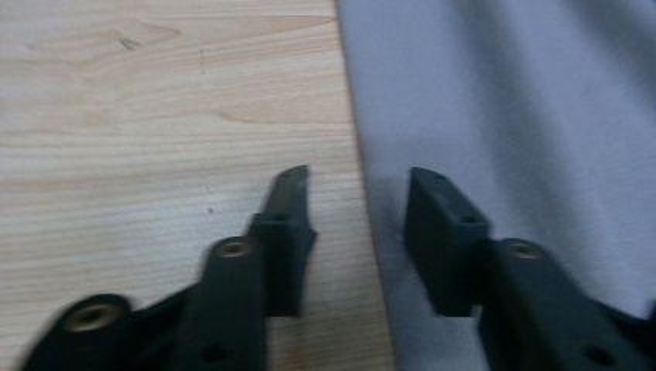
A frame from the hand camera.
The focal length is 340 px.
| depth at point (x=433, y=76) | 0.147 m |
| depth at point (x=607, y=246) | 0.114 m |
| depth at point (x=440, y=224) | 0.078 m |
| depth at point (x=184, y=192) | 0.116 m |
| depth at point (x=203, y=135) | 0.127 m |
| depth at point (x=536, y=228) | 0.116 m |
